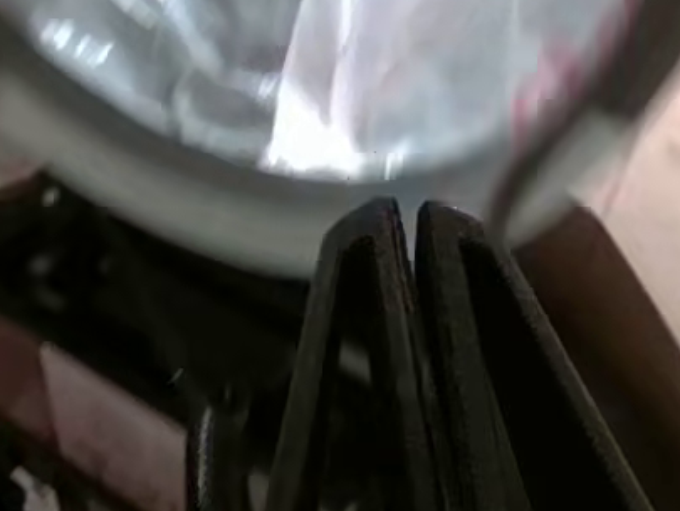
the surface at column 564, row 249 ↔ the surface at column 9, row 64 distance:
380 millimetres
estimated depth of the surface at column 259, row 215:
286 millimetres
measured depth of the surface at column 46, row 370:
472 millimetres
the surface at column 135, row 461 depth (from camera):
469 millimetres
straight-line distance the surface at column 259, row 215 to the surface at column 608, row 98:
96 millimetres
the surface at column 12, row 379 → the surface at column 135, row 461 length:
73 millimetres
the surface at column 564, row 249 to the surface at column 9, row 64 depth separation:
305 millimetres
